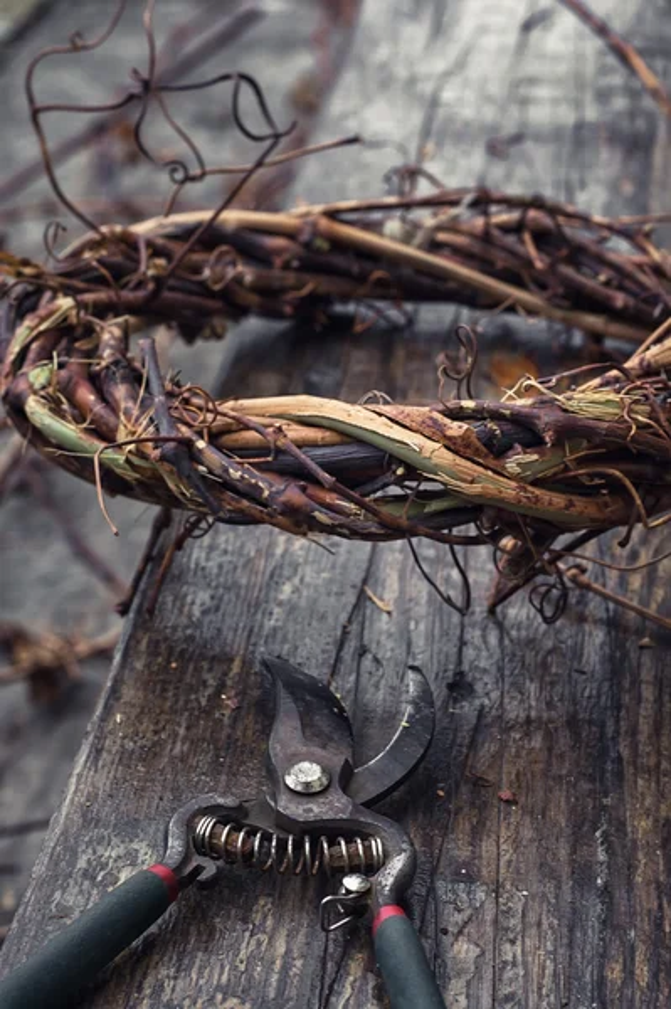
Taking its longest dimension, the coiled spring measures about 0.048m.
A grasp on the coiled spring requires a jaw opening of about 0.010m.
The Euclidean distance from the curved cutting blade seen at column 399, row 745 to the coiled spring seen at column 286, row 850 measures 0.044m.
